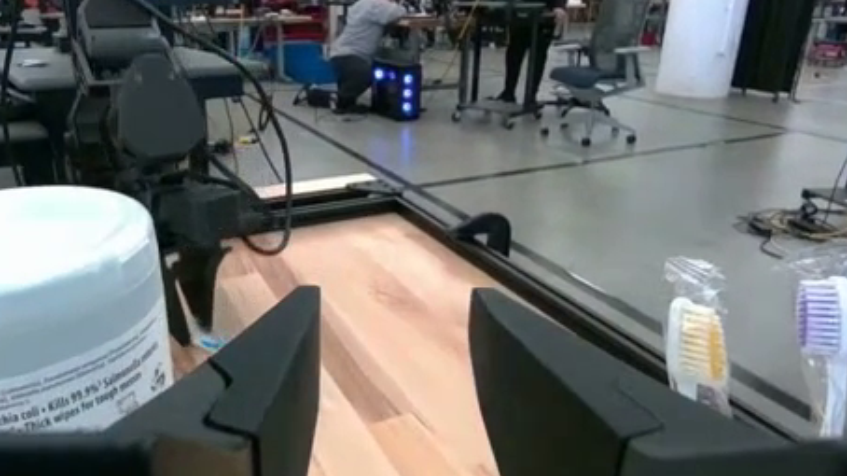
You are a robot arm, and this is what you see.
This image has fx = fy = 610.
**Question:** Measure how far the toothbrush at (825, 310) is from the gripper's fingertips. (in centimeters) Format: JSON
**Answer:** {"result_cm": 21.3}

